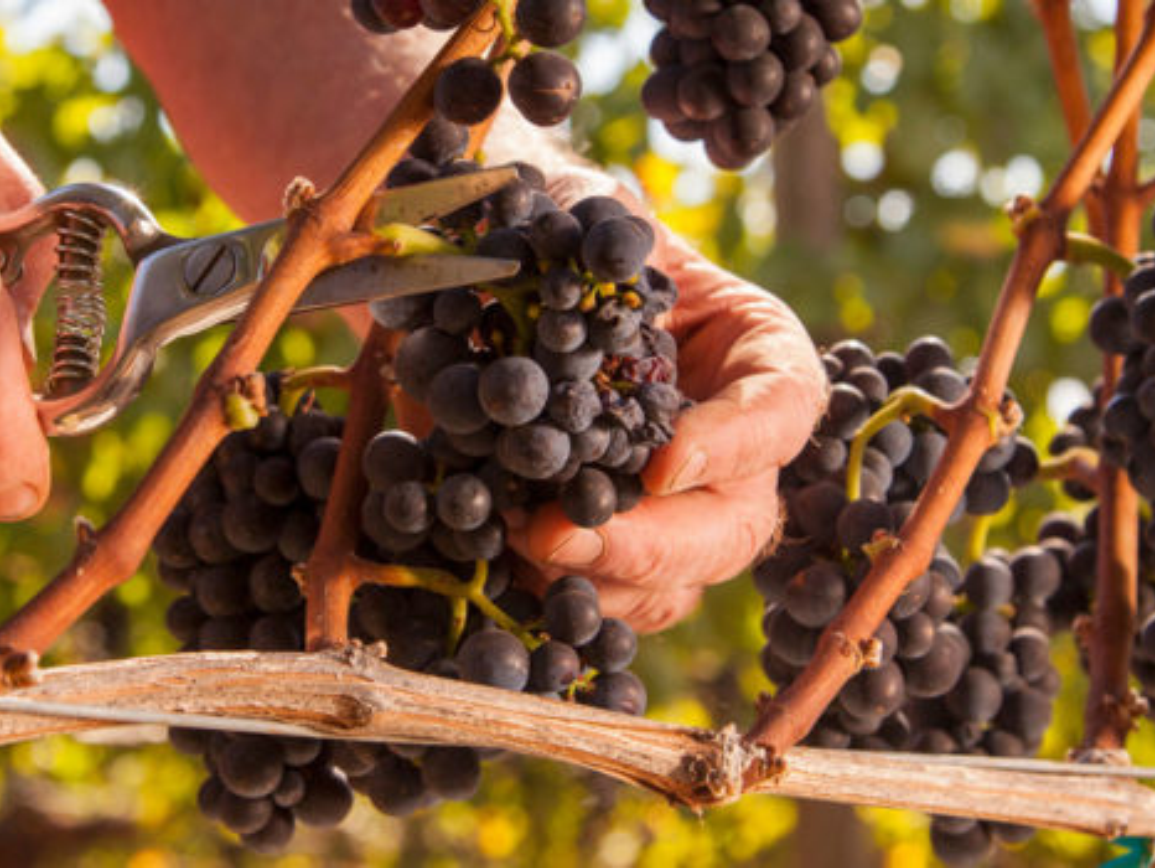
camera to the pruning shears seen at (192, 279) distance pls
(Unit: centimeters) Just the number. 62.6
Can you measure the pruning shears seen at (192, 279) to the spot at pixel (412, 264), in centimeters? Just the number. 6.3
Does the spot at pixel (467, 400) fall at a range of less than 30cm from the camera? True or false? false
